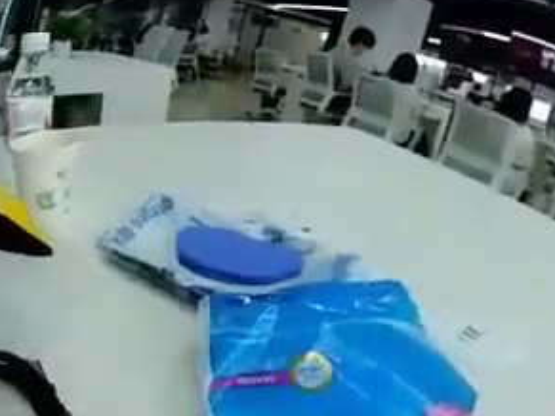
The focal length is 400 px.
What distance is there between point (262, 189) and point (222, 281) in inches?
9.66

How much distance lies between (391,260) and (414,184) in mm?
345

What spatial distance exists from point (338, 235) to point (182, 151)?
326 millimetres

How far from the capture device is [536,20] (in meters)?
4.179

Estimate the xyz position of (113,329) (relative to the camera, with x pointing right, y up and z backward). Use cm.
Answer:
(-11.4, -7.5, -24.9)

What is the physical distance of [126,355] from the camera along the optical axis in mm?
229

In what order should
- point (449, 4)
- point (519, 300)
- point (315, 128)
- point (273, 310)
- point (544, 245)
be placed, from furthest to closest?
point (449, 4)
point (315, 128)
point (544, 245)
point (519, 300)
point (273, 310)

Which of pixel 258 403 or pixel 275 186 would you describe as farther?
pixel 275 186

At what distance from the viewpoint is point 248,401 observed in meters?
0.163

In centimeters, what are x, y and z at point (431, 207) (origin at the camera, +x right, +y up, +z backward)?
(24.0, 0.5, -60.4)

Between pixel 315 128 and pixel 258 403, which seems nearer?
pixel 258 403

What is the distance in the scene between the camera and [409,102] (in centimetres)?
301.3

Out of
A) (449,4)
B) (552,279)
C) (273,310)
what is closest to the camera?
(273,310)

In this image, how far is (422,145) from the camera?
3177 mm

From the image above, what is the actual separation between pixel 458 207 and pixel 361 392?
0.541m

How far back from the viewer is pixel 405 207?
0.570 metres

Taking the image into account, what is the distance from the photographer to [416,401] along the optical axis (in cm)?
17.2

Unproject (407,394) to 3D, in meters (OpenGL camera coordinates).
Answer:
(0.060, -0.089, -0.172)

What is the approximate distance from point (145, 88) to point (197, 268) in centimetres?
198.5

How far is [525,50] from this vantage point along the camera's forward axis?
272.7cm

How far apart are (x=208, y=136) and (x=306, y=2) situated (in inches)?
203.85

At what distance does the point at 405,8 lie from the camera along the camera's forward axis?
4830 millimetres

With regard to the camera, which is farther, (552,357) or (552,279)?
(552,279)
